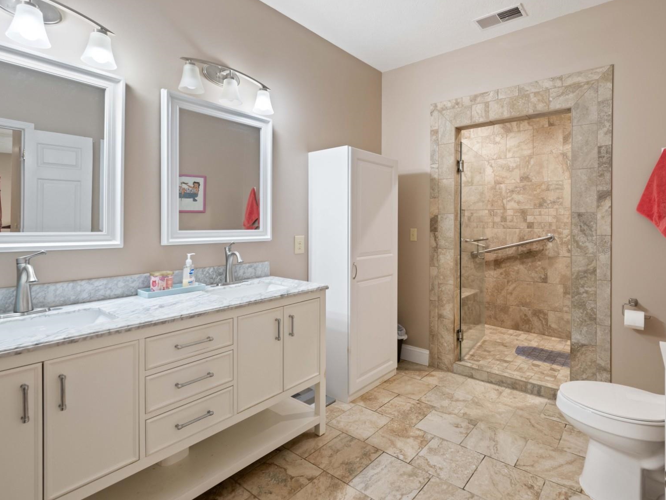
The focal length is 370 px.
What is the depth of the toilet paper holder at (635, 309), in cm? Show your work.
Opposite edges: (622, 314), (648, 314)
Real span ≈ 15.8 cm
Span in the image = 648 − 622 = 26 px
Depth = focal length × real span / span in the image = 370 × 15.8 / 26 = 224.8 cm
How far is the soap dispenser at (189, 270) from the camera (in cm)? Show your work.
Opposite edges: (188, 253), (188, 286)
Real span ≈ 17.3 cm
Span in the image = 286 − 253 = 33 px
Depth = focal length × real span / span in the image = 370 × 17.3 / 33 = 194.0 cm
